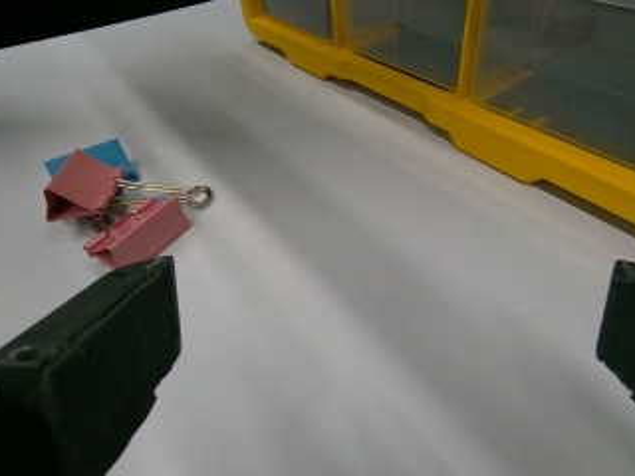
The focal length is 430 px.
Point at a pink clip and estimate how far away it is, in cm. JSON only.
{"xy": [141, 233], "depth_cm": 20.3}
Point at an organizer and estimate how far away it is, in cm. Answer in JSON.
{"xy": [598, 94], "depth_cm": 19.2}
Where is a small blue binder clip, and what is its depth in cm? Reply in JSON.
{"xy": [108, 151], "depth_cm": 25.2}
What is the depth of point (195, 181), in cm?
25.5
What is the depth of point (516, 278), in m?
0.183
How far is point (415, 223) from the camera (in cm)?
21.3
